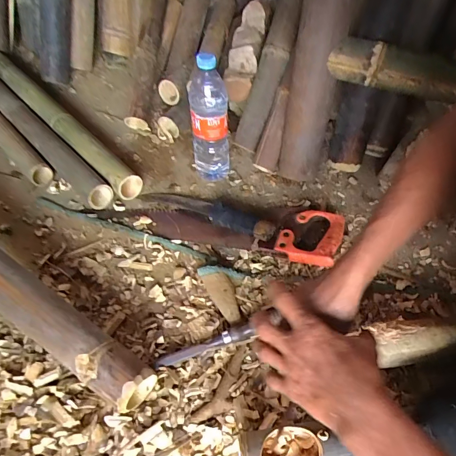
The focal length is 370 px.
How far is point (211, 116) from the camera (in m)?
0.681
